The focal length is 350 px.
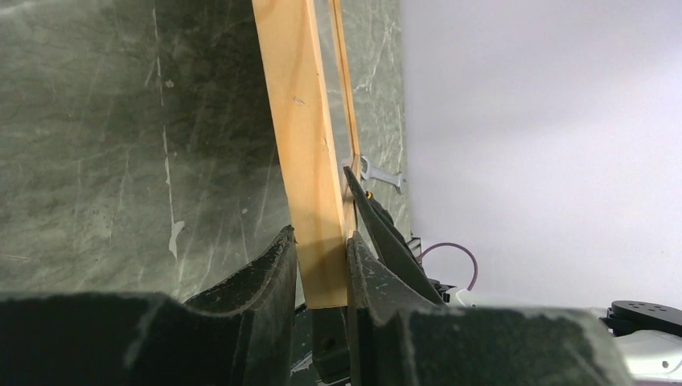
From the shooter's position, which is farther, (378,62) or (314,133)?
(378,62)

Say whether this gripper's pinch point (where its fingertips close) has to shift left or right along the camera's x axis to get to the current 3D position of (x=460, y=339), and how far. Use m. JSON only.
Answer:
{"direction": "right", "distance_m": 0.017}

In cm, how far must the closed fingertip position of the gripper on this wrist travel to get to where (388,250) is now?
7.9

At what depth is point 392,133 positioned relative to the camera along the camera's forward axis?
0.732 metres

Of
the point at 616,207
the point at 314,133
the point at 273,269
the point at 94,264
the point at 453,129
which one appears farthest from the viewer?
the point at 453,129

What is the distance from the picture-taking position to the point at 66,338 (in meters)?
0.031

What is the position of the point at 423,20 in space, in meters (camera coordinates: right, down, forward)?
(0.196, -0.411, 0.812)

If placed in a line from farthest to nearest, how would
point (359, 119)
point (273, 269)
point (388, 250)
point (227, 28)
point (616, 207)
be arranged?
point (616, 207), point (359, 119), point (227, 28), point (388, 250), point (273, 269)

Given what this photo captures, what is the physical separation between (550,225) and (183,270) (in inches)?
27.86

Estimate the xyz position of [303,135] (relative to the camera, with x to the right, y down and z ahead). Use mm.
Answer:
(-13, -21, 124)

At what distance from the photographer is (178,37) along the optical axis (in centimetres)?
30.6

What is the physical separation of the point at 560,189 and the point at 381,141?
14.95 inches

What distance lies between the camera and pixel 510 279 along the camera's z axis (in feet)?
2.514

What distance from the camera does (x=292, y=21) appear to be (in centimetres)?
11.6

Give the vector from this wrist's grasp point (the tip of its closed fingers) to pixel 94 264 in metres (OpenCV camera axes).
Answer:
(-0.170, 0.033, 0.097)

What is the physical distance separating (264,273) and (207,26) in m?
0.322

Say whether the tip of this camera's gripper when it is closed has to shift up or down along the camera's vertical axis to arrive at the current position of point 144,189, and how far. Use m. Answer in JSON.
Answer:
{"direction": "up", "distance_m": 0.022}

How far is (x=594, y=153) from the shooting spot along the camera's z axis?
0.668 metres

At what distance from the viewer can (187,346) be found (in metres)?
0.045

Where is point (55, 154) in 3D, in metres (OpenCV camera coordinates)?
(-0.189, -0.027, 0.228)

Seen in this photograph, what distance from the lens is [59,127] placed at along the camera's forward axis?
0.757ft

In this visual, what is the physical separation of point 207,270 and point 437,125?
0.649 metres

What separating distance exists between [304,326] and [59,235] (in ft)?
0.998

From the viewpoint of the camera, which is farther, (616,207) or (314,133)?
(616,207)

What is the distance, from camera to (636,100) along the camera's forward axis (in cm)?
62.9

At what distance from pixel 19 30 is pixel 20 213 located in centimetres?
11.4

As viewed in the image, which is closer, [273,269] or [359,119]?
[273,269]
